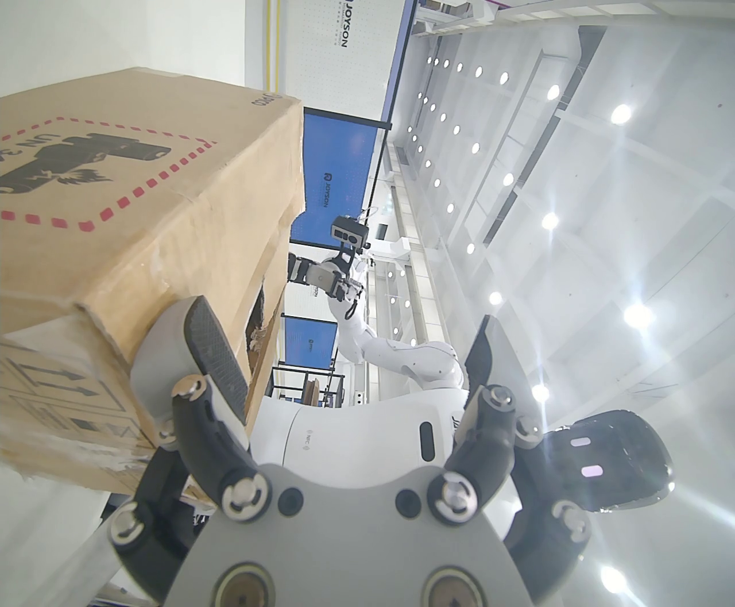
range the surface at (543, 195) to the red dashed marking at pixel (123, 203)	578 centimetres
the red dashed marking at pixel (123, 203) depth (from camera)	9 centimetres
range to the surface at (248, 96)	23 centimetres
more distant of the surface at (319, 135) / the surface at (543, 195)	the surface at (543, 195)
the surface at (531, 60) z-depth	432 centimetres
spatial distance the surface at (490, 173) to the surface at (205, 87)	631 centimetres
